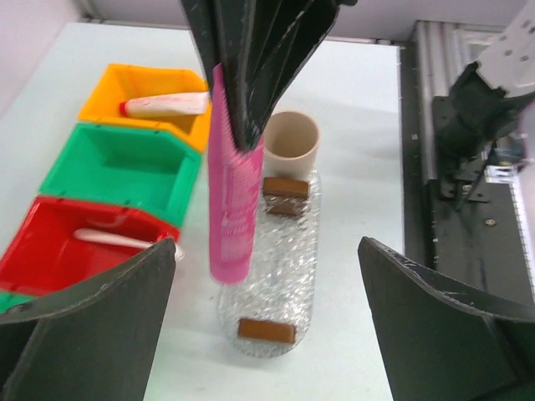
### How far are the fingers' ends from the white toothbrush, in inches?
Roughly 15.6 inches.

